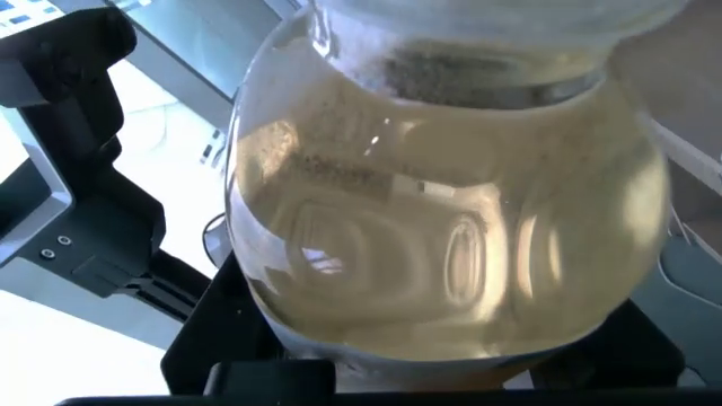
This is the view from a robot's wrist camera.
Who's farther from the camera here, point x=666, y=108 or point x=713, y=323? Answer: Point x=713, y=323
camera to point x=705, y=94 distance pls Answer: 53.8 cm
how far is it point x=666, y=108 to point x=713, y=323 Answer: 64.1 cm
